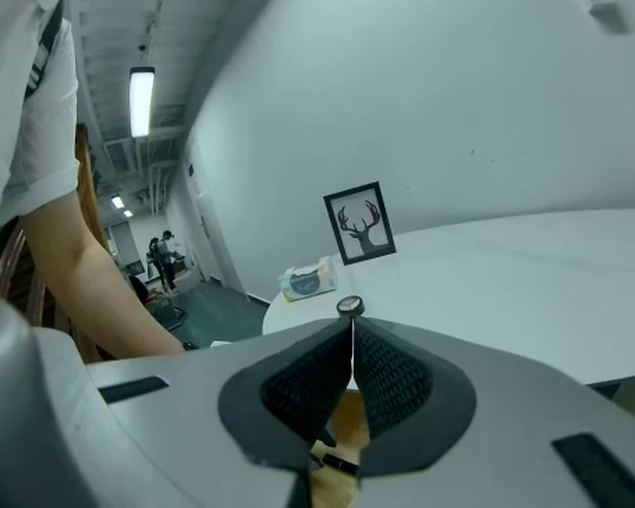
| estimated depth of the compact located at (348, 305) | 37.8 cm |
| the spot at (506, 260) distance from lens | 31.2 cm |
| real distance the spot at (190, 139) to the compact located at (348, 305) | 305.8 cm |
| the spot at (319, 292) camera range | 48.9 cm |
